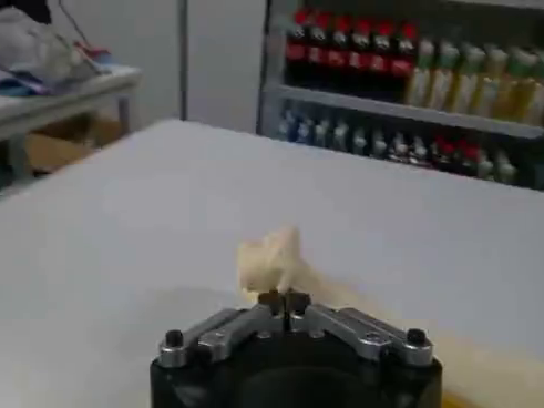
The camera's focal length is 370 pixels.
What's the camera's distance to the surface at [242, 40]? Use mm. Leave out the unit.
1857
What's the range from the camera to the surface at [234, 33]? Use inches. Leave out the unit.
72.9
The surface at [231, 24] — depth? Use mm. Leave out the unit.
1840
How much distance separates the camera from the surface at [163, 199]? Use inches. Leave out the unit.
16.8
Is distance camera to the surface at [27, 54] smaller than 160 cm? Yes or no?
yes
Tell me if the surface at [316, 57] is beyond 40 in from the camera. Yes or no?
yes
